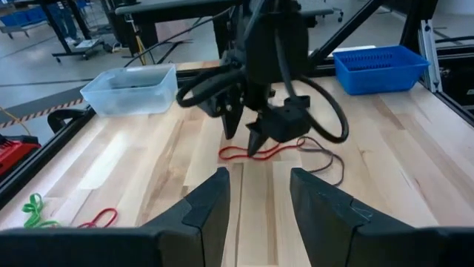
I'm trying to aim at the blue basket at (381,70) — tell me the sideways and up/down shift.
(A) 10.1 inches to the left; 0.7 inches up
(B) 10.1 inches to the right; 0.7 inches up
B
